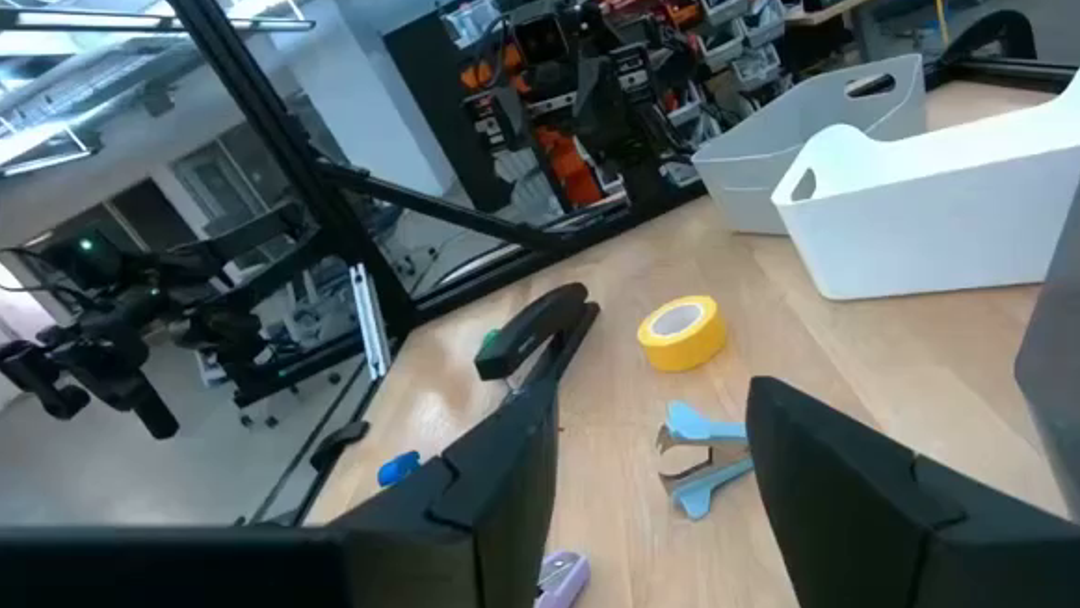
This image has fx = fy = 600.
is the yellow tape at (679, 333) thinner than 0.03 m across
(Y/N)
N.
